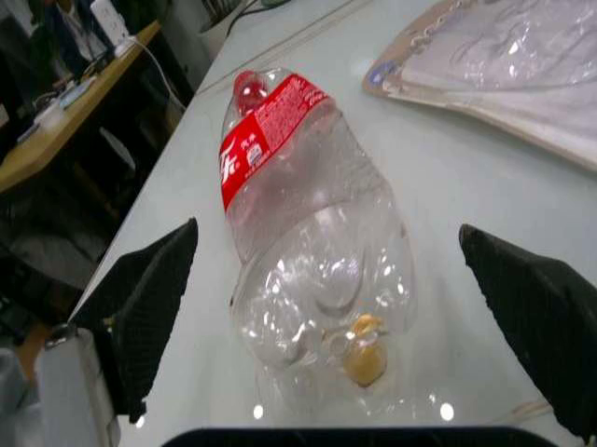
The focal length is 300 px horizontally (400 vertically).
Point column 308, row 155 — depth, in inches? around 7.0 inches
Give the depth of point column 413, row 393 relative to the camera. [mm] around 113 millimeters
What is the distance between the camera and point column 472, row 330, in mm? around 116 millimeters
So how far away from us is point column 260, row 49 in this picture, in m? around 0.404 meters
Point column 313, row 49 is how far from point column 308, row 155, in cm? around 18.6 centimeters
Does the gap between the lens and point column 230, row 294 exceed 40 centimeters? no
